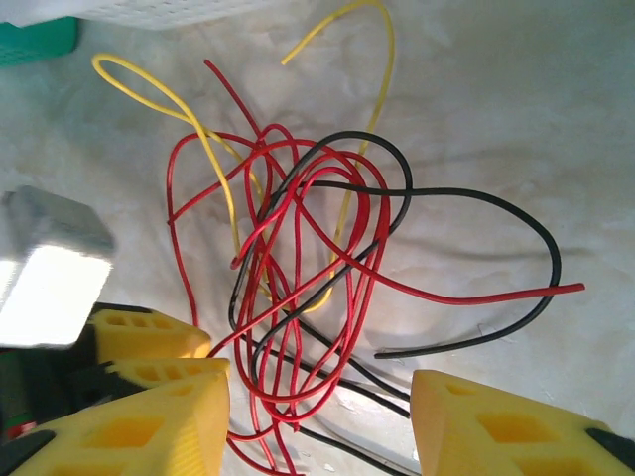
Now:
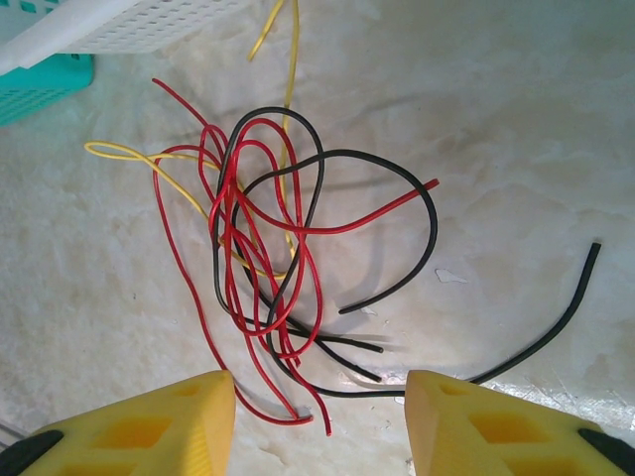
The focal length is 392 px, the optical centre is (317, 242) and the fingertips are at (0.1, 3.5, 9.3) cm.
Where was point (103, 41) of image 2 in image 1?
[116, 9]
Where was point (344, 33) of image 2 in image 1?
[404, 53]
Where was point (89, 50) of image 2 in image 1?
[92, 16]
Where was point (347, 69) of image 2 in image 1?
[404, 93]
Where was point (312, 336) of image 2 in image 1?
[329, 379]
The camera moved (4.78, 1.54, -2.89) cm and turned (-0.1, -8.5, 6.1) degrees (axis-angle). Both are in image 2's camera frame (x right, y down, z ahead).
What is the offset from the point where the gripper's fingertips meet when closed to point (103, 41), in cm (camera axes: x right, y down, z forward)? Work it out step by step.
In image 1: (116, 9)
Lens distortion: small
With the camera's turn undone = (116, 9) rotated by (0.1, 8.5, -6.1) degrees = (163, 42)
Parallax in x = 163 - 103 = 60 px
Pixels from centre = 163 - 317 = -154 px
Depth = (focal length · move right - pixels from centre · move ahead) / parallax = (392 · 4.78 - (-154) · (-2.89)) / 60 = (1873.76 - 445.06) / 60 = 1428.7 / 60 = 23.8 cm
Right of the camera ≈ -13.2 cm
Down from the camera ≈ -12.4 cm
From the fingertips = (right, down, depth) - fingertips = (-13.2, -12.4, 23.8) - (0.1, 3.5, 9.3) = (-13.3, -15.9, 14.5) cm
Would closing now pinch that exact spot? no
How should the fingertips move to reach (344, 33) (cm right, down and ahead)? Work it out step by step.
In image 1: (404, 53)
Lens distortion: small
With the camera's turn undone = (404, 53) rotated by (0.1, 8.5, -6.1) degrees = (446, 33)
Parallax in x = 446 - 344 = 102 px
Pixels from centre = 446 - 317 = 129 px
Depth = (focal length · move right - pixels from centre · move ahead) / parallax = (392 · 4.78 - 129 · (-2.89)) / 102 = (1873.76 - (-372.81)) / 102 = 2246.57 / 102 = 22.0 cm
Right of the camera ≈ 1.5 cm
Down from the camera ≈ -11.9 cm
From the fingertips = (right, down, depth) - fingertips = (1.5, -11.9, 22.0) - (0.1, 3.5, 9.3) = (1.4, -15.4, 12.7) cm
Would closing now pinch that exact spot? no
